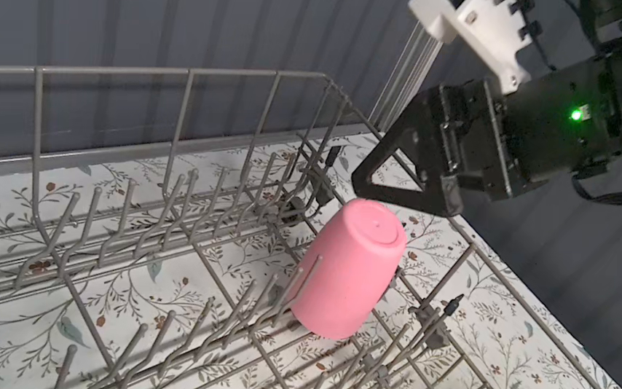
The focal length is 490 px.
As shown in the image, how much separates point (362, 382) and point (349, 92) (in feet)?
1.591

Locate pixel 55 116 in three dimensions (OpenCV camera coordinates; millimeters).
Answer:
(-255, -68, 533)

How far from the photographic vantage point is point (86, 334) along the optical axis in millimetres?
398

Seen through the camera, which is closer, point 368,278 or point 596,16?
point 596,16

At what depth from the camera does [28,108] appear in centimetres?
51.1

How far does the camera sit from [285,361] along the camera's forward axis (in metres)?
0.447

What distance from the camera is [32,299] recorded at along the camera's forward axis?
0.403 meters

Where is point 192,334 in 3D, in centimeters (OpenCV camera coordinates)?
(-10.0, 11.4, 41.6)

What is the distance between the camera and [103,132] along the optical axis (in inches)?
22.72

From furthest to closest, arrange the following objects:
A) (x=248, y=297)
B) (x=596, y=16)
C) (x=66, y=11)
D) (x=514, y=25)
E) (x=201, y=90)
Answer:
(x=201, y=90) > (x=66, y=11) > (x=248, y=297) > (x=514, y=25) > (x=596, y=16)

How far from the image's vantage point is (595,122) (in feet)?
0.852

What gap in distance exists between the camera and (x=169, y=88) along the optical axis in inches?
23.36

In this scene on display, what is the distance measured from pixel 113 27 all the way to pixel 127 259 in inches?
8.17

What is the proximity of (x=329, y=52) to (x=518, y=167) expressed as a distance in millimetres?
472

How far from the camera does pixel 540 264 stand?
723mm

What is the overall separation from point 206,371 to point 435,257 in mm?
362

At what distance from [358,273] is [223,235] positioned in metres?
0.200

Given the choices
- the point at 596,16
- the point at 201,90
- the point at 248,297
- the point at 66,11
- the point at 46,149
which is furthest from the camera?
the point at 201,90

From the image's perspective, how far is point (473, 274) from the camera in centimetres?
66.3

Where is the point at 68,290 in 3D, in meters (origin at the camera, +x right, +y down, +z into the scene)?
(-0.202, 0.078, 0.422)

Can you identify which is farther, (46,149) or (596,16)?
(46,149)

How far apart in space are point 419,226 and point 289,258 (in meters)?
0.230

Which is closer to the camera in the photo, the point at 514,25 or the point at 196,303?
the point at 514,25
